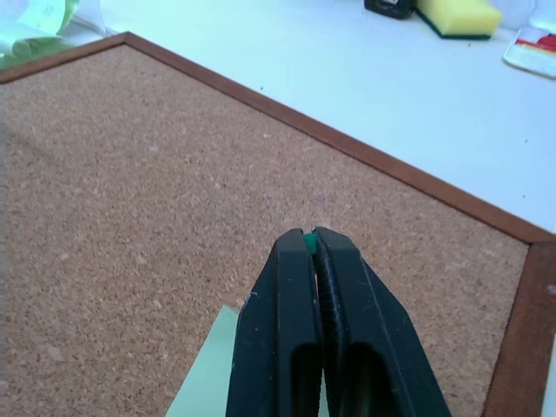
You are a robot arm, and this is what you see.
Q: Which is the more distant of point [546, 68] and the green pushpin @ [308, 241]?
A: point [546, 68]
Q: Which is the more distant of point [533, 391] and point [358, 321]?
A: point [533, 391]
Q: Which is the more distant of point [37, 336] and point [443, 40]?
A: point [443, 40]
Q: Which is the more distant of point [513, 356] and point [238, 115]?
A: point [238, 115]
